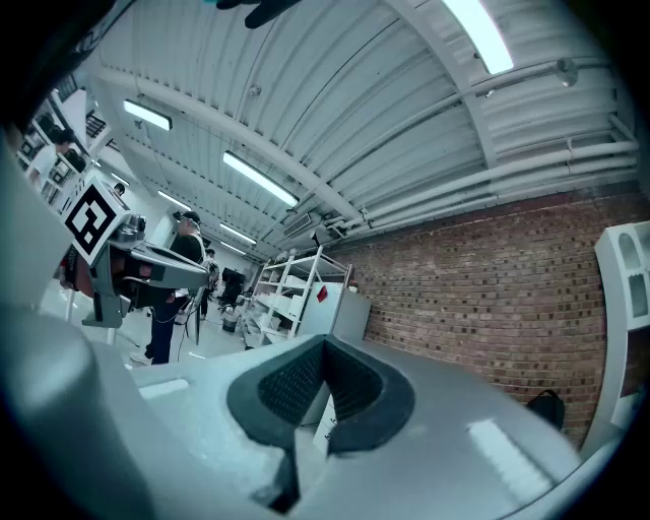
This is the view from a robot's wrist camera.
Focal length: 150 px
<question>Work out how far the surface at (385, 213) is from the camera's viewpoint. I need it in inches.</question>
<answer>The camera is 73.9 in from the surface at (385, 213).</answer>
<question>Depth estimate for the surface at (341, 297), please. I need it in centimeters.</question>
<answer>It's 145.9 cm away.</answer>
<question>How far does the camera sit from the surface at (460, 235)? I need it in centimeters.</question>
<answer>It's roughly 126.9 cm from the lens.</answer>
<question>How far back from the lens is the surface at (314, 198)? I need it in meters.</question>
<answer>Close to 2.508 m.</answer>
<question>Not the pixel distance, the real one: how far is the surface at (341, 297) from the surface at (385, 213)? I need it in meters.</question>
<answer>That's roughly 1.221 m.</answer>
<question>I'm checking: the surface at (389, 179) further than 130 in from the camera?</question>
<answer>no</answer>
